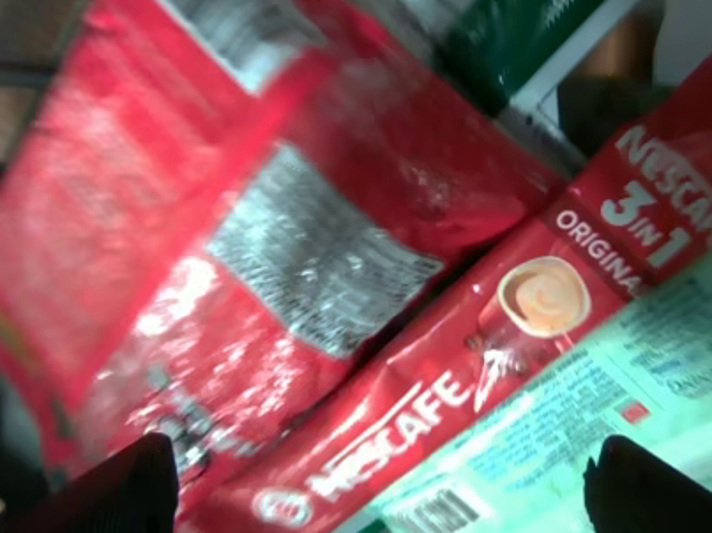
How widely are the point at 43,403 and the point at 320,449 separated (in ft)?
0.323

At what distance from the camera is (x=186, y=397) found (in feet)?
0.451

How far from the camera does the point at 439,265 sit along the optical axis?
118 mm

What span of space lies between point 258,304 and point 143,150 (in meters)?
0.040

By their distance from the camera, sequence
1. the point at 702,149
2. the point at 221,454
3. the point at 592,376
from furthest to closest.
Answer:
the point at 221,454, the point at 592,376, the point at 702,149

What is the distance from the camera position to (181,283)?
0.127m

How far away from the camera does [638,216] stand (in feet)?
0.340

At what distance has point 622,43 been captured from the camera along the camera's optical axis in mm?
112

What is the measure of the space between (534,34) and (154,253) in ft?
0.305

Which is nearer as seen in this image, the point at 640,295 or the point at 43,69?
the point at 640,295

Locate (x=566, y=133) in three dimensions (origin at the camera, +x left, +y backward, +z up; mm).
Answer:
(-44, -119, 28)

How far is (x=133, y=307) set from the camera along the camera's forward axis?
0.134 metres

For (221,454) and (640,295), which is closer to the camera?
(640,295)

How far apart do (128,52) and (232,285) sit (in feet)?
0.172

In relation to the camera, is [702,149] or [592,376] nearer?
[702,149]

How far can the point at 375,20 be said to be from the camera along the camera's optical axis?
11.9 centimetres

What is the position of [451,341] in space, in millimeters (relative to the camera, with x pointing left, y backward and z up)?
(-20, -120, -16)

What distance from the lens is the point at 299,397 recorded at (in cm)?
13.3

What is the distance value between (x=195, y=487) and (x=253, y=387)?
36 millimetres

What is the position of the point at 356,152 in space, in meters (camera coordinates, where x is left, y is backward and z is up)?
(0.000, -0.108, 0.021)

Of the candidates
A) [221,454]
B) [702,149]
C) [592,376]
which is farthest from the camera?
[221,454]

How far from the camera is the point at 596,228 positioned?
0.106 metres

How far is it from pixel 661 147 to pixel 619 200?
1.1cm
